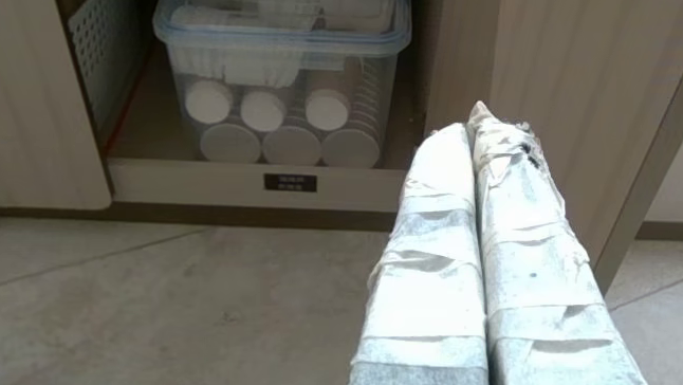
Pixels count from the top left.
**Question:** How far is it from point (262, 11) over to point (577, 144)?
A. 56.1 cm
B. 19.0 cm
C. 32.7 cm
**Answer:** A

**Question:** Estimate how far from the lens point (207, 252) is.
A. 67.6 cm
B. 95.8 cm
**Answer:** B

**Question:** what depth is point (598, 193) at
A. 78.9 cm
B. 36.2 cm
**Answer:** B

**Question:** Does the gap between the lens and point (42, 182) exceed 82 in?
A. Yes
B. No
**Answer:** B

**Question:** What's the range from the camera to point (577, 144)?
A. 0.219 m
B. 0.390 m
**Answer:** B

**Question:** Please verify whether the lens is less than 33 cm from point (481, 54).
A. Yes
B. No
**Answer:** B

